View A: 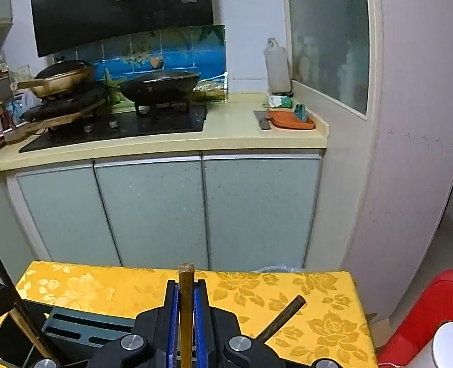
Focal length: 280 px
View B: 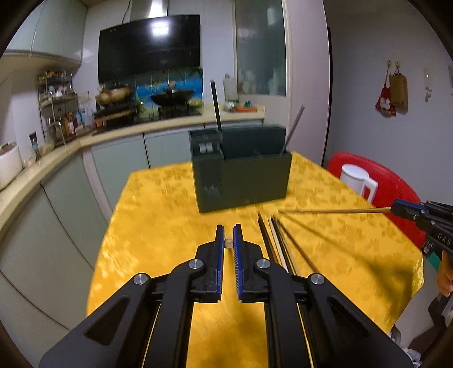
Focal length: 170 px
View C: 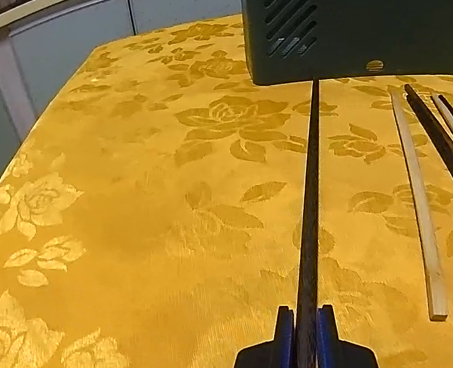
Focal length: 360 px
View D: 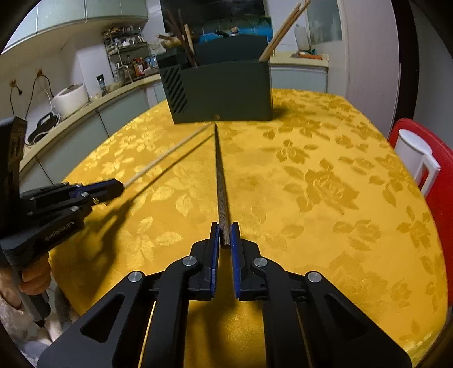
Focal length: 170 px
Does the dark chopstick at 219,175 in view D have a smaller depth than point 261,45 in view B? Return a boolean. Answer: true
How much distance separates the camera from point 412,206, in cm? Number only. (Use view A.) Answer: 62.0
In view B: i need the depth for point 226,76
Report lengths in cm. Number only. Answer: 131.9
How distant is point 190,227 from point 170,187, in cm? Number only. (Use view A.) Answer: 17.1
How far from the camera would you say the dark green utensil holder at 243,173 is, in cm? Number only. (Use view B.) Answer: 34.0
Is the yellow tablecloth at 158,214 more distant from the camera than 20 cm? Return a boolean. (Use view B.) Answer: true
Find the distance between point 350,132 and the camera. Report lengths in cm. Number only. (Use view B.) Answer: 167.4
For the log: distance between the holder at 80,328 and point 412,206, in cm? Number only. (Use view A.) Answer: 76.1
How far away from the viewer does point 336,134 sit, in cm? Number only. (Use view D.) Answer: 23.7
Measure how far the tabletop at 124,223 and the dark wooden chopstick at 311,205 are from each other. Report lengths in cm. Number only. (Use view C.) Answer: 9.6
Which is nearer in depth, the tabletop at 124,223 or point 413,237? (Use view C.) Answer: point 413,237
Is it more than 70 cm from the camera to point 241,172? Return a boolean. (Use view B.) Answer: false
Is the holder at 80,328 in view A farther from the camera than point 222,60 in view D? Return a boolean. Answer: false
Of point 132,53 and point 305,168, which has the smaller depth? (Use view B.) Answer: point 305,168
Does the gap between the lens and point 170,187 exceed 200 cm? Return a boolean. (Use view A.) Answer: false
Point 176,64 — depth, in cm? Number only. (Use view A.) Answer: 123.1
